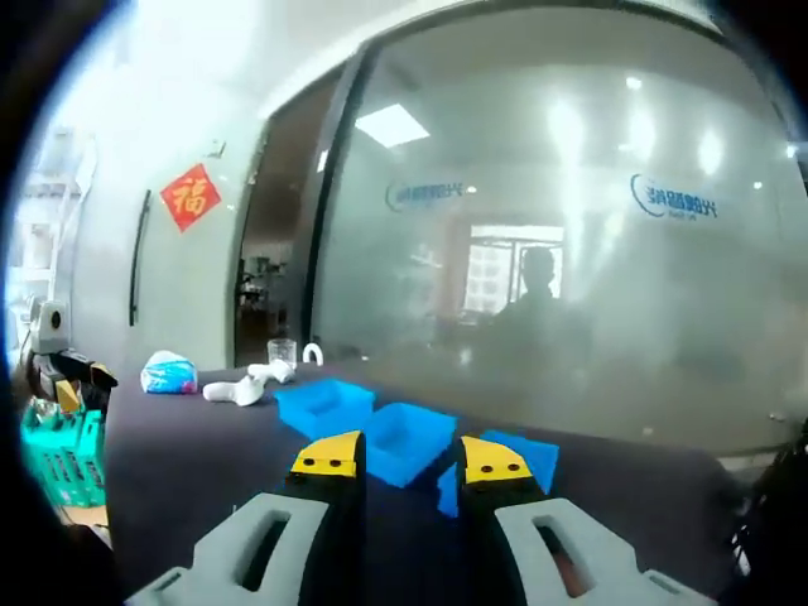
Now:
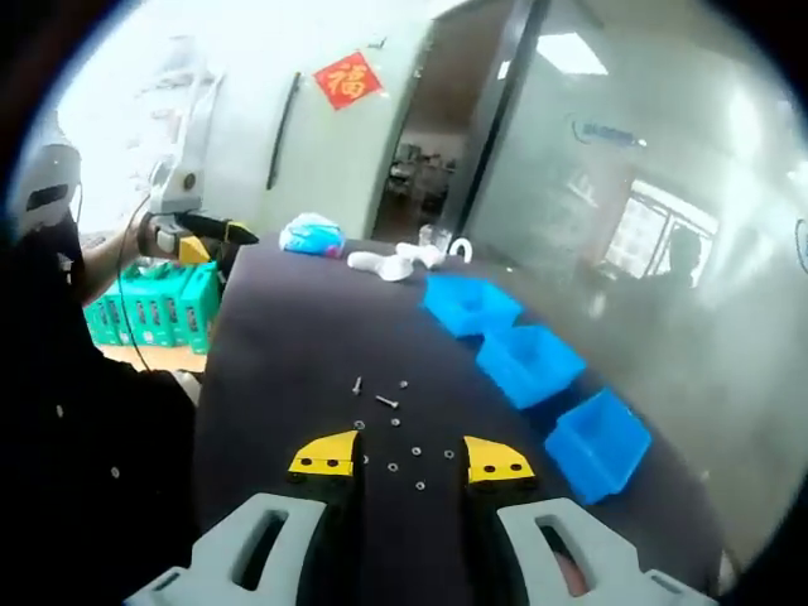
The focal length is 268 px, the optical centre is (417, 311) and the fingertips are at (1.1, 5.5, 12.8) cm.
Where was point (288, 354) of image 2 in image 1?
[170, 496]
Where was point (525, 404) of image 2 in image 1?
[406, 481]
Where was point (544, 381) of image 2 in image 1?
[420, 452]
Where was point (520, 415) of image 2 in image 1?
[406, 492]
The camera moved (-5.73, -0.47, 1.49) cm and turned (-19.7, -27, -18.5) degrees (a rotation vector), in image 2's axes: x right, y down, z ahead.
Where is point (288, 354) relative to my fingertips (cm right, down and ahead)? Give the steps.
Match in image 1: (170, 496)
Lens distortion: too large to triangulate
Estimated depth ≈ 29.1 cm
Right of the camera ≈ -15.4 cm
Down from the camera ≈ 5.1 cm
From the fingertips = (right, down, depth) − fingertips = (-15.4, 5.1, 29.1) − (1.1, 5.5, 12.8) = (-16.5, -0.4, 16.3) cm
Is that point where the fingertips would close? no
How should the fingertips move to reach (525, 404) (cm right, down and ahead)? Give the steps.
Match in image 1: (406, 481)
Lens distortion: too large to triangulate
Estimated depth ≈ 32.1 cm
Right of the camera ≈ 14.4 cm
Down from the camera ≈ 12.4 cm
From the fingertips = (right, down, depth) − fingertips = (14.4, 12.4, 32.1) − (1.1, 5.5, 12.8) = (13.3, 6.9, 19.3) cm
Is that point where the fingertips would close? no
